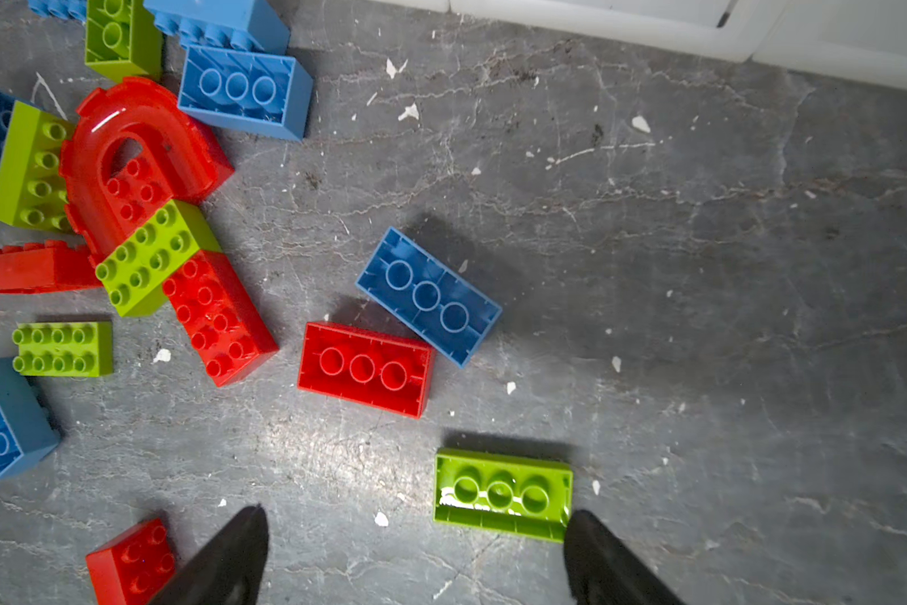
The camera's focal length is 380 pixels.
Q1. After a horizontal flip of the picture, would the blue brick at (450, 314) sit further to the left or right than the small green brick at (60, 349)?
A1. Left

Q2. To back away from the small green brick at (60, 349), should the gripper move toward the left or right side of the image?
A2. Right

